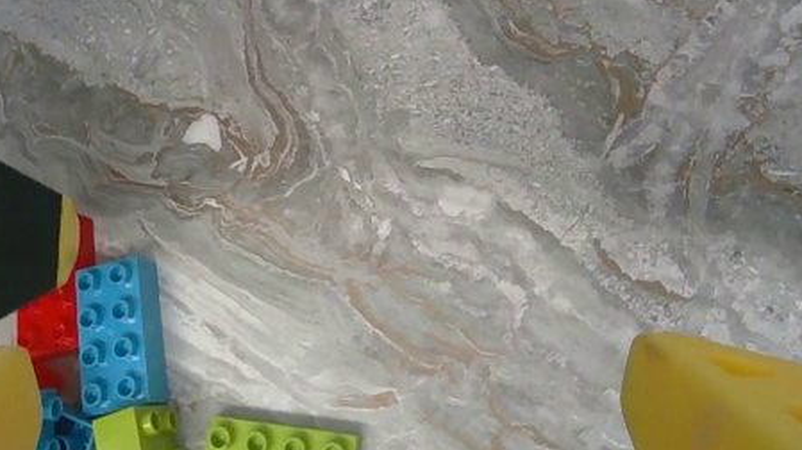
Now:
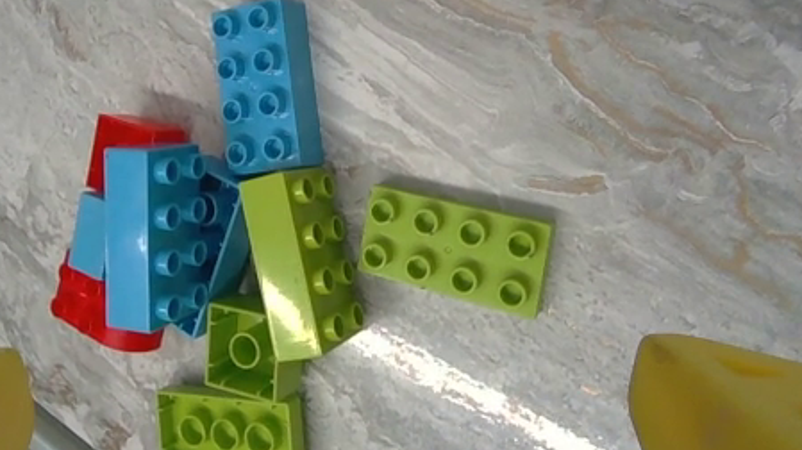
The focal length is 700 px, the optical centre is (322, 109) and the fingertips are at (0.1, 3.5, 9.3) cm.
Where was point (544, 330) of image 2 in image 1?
out of view
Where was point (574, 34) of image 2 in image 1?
[363, 280]
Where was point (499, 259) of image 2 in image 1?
out of view
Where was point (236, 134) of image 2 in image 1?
[92, 377]
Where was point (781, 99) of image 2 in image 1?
[507, 320]
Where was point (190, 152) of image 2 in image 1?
[49, 394]
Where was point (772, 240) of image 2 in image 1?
[516, 430]
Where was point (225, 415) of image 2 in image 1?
out of view
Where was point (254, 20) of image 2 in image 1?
[114, 276]
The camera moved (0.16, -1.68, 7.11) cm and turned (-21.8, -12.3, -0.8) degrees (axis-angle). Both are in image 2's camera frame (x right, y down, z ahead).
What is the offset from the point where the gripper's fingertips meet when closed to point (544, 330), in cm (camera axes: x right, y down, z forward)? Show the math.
In image 1: out of view, so can't triangulate
Depth by eye ≈ 23.0 cm
Right of the camera = (x − centre x) × depth ÷ focal length = (544 − 322) × 23.0 ÷ 700 = 7.3 cm
Down from the camera = (y − centre y) × depth ÷ focal length = (330 − 109) × 23.0 ÷ 700 = 7.3 cm
Offset = (right, down, depth) − fingertips = (7.3, 7.3, 23.0) − (0.1, 3.5, 9.3) = (7.2, 3.8, 13.7) cm
Would the fingertips close on that exact spot? no
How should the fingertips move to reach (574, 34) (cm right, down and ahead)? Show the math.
In image 1: (363, 280)
Lens distortion: small
Corrected for the turn = (363, 280) rotated by (21.8, 12.3, 0.8) degrees = (517, 12)
Disparity in x = 517 − 574 = -57 px
Pixels from centre = 517 − 322 = 195 px
Depth = (focal length × move right − pixels from centre × move ahead) ÷ disparity = (700 × 0.16 − 195 × 7.11) ÷ (-57) = (112 − 1386.45) ÷ (-57) = -1274.45 ÷ (-57) = 22.4 cm
Right of the camera = (x − centre x) × depth ÷ focal length = (574 − 322) × 22.4 ÷ 700 = 8.1 cm
Down from the camera = (y − centre y) × depth ÷ focal length = (34 − 109) × 22.4 ÷ 700 = -2.4 cm
Offset = (right, down, depth) − fingertips = (8.1, -2.4, 22.4) − (0.1, 3.5, 9.3) = (8.0, -5.9, 13.1) cm
Would the fingertips close on that exact spot? no
